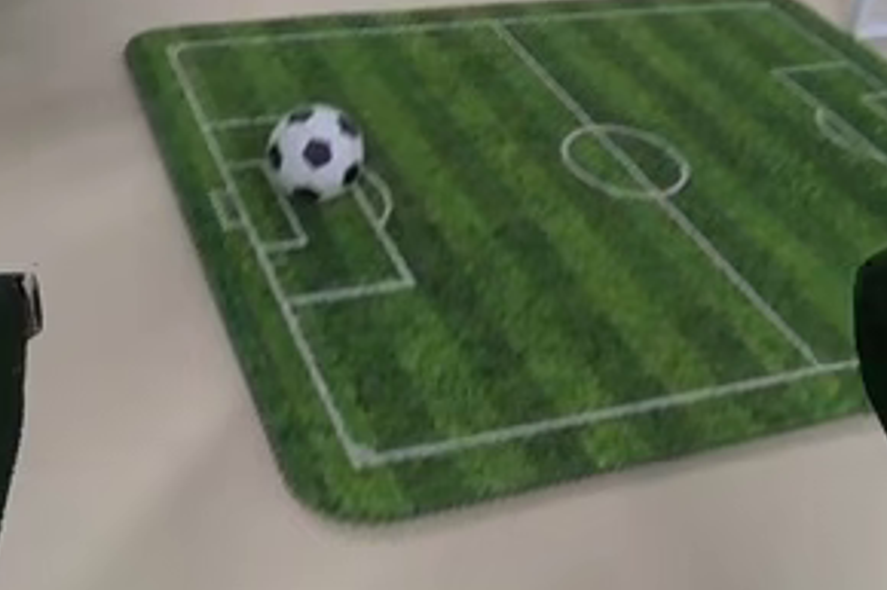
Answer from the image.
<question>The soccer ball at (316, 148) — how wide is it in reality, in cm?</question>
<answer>I'd put it at 2.2 cm.</answer>
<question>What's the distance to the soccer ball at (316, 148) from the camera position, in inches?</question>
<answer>Looks like 11.1 in.</answer>
